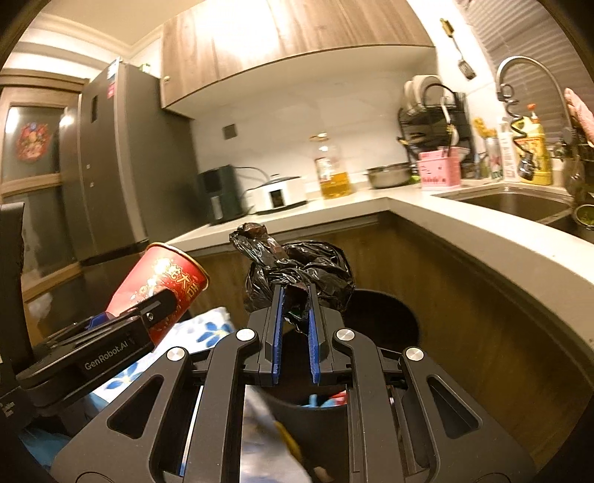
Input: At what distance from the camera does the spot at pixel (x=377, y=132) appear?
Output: about 119.2 centimetres
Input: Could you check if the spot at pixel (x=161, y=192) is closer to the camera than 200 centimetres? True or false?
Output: true
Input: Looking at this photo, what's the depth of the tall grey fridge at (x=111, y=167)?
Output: about 70.5 centimetres
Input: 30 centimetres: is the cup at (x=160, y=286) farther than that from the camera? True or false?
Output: false
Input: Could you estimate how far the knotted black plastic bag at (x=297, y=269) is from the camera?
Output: about 14.3 centimetres
